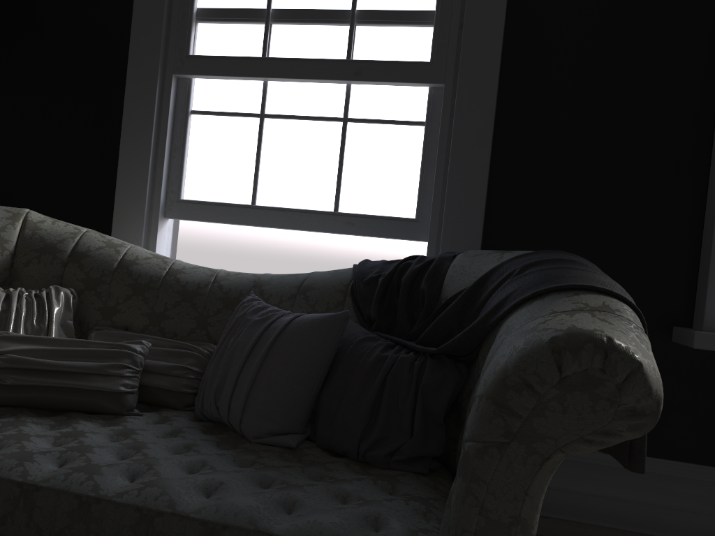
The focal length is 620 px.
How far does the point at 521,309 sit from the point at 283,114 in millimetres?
1900

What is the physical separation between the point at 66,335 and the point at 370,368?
4.08 ft

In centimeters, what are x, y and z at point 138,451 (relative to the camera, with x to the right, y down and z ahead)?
(-61, 48, 173)

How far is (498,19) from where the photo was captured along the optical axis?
2.74m

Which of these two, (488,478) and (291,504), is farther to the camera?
(291,504)

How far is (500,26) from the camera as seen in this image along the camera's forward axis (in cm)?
274

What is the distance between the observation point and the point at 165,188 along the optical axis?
10.4ft

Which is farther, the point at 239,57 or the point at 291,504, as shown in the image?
the point at 239,57

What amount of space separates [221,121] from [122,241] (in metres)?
0.83

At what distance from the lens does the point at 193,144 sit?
3.17 m

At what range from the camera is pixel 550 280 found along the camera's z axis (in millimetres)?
1619

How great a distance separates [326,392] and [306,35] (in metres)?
1.86

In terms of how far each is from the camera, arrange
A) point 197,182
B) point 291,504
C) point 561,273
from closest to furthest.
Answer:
point 291,504 < point 561,273 < point 197,182

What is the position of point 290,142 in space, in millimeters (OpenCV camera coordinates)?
(-333, -681, 3060)

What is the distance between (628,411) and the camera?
1180 mm

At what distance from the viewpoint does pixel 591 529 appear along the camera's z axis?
268cm

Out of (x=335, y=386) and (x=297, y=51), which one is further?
(x=297, y=51)

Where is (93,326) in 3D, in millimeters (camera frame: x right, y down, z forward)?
(-1060, 184, 2482)

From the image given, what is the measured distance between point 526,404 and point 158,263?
1842 millimetres

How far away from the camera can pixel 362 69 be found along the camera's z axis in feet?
9.52

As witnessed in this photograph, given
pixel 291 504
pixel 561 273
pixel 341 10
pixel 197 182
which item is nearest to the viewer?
pixel 291 504

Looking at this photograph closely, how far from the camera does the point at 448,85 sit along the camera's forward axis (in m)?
2.82

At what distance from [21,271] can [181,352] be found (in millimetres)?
816
